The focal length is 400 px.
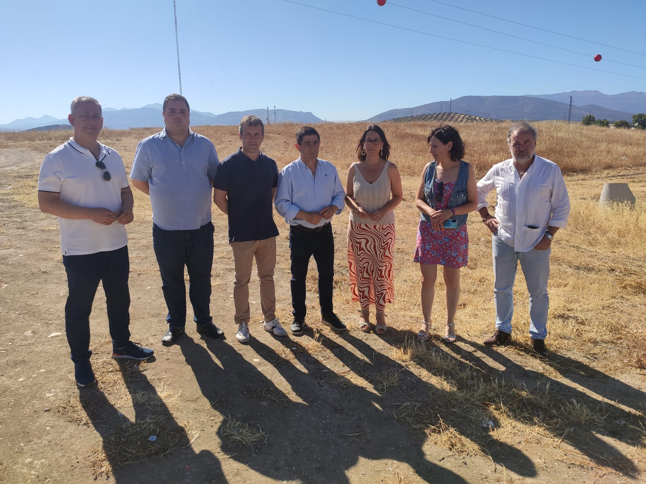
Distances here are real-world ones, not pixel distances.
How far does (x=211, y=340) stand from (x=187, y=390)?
0.78 m

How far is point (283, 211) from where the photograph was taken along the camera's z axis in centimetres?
359

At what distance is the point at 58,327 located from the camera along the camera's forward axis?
3.96 m

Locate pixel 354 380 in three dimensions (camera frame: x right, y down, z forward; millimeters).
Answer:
(260, 1138, 3260)

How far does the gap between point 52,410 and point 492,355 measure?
3508 millimetres

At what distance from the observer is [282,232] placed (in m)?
7.74

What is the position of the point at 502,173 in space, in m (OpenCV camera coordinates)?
(1.57, -0.60, 3.48)

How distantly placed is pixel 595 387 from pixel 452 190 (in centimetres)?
192

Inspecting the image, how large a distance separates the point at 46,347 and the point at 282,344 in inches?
82.8

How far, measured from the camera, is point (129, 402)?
288cm

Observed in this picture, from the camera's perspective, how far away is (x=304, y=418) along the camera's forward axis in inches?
110

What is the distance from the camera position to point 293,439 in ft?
8.49

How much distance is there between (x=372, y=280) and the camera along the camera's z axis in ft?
12.9

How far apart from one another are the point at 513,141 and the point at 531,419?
2130mm

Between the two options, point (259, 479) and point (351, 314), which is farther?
point (351, 314)

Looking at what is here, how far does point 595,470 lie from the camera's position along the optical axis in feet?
7.55

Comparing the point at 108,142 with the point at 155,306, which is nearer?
the point at 155,306

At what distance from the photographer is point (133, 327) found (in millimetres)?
4074

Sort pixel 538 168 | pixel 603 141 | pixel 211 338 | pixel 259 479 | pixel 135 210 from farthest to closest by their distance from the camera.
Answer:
pixel 603 141 > pixel 135 210 > pixel 211 338 > pixel 538 168 > pixel 259 479

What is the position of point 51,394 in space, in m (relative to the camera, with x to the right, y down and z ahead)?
(-2.00, 1.12, 2.93)

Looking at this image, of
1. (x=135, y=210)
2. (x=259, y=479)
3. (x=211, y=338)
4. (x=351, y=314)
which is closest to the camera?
(x=259, y=479)

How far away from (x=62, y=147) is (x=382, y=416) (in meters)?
2.98

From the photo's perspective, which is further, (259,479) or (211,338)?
(211,338)
